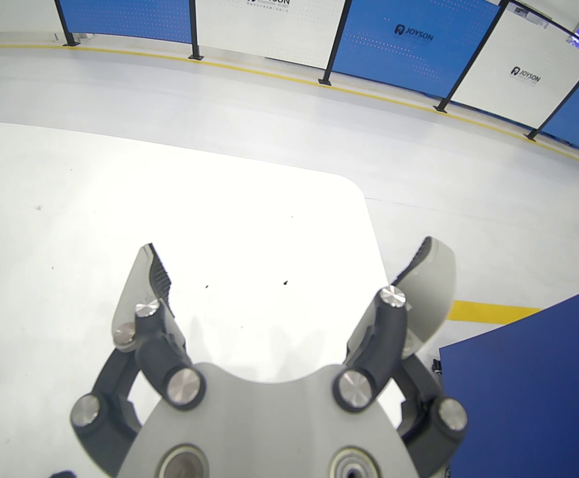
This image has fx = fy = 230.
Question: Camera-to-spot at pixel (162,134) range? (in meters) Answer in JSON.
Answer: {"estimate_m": 1.35}

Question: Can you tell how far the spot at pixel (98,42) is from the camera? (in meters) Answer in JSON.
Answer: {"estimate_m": 2.11}

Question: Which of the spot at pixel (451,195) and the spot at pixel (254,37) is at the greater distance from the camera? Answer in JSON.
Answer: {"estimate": "spot at pixel (254,37)"}

